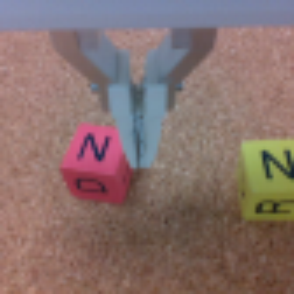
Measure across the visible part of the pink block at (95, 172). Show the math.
Actual span ≈ 4.6 cm
Endpoints: (91, 199), (103, 126)
Apparent span = √((103 − 91)² + (199 − 126)²) = 74 px
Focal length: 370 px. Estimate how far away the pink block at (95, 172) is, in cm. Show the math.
Distance = focal length × actual span ÷ apparent span = 370 × 4.6 ÷ 74 = 23.0 cm
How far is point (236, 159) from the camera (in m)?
0.253
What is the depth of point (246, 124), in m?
0.271
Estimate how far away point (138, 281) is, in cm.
20.7
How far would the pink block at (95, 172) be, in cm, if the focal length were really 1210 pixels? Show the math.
Distance = focal length × actual span ÷ apparent span = 1210 × 4.6 ÷ 74 = 75.2 cm
